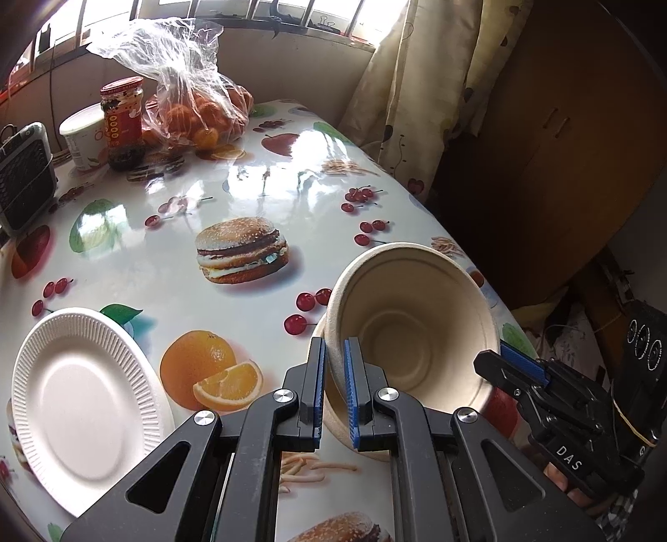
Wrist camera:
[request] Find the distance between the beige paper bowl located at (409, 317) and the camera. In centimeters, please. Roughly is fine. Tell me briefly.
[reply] I'd say 19 cm.
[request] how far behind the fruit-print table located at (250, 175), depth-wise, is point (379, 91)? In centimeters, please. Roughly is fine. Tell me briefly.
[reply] 24 cm, approximately.
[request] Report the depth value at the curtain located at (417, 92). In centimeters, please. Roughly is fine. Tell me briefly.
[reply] I'd estimate 42 cm.
